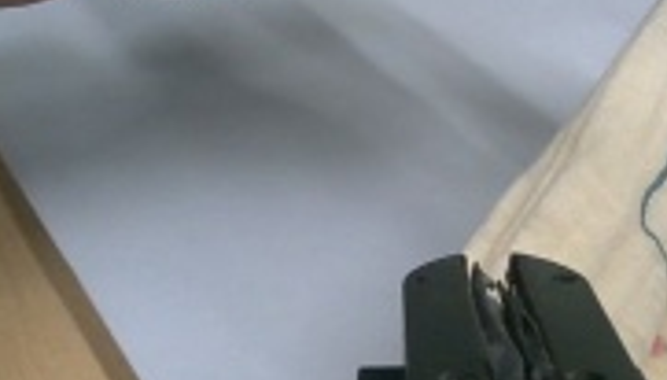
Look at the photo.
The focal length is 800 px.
<question>Judging from the image, how far is the surface at <285, 101> from the surface at <407, 127>? Measure in m.</question>
<answer>~0.035 metres</answer>
<question>Need depth of the surface at <263, 71> from the camera. Measure in m.</question>
<answer>~0.236 metres</answer>
<question>Work out how far the surface at <329, 178> is from the camera's viewpoint. Measure in m.</question>
<answer>~0.207 metres</answer>
